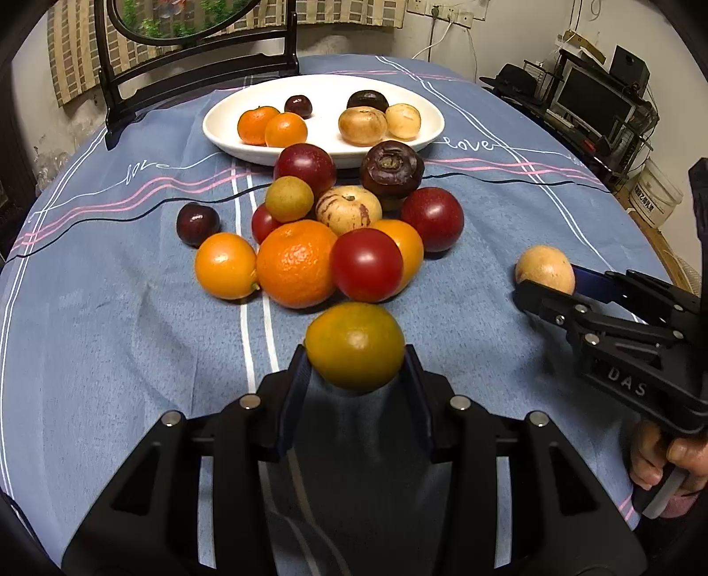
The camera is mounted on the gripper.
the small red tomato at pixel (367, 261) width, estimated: 0.030 m
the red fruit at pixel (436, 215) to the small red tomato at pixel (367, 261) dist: 0.069 m
